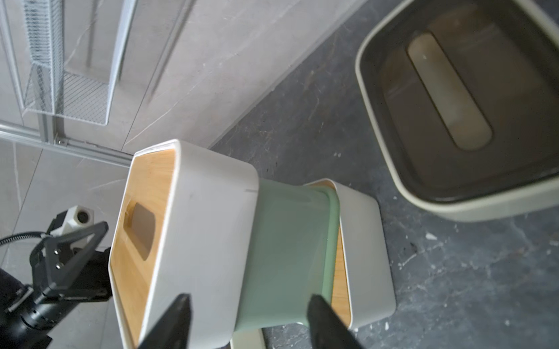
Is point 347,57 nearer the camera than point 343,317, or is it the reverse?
Point 343,317.
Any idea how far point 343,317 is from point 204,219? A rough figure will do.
15 centimetres.
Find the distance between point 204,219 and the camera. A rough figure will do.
13 centimetres.
